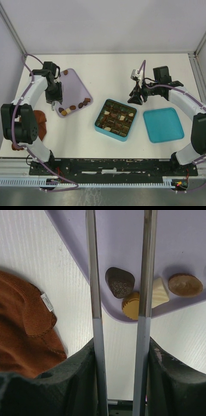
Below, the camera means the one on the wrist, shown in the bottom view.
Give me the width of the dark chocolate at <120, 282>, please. About 3.0 cm.
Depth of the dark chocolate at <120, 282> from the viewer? About 19.2 cm.
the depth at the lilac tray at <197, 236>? About 18.0 cm.
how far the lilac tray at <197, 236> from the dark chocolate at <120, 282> About 8.8 cm.
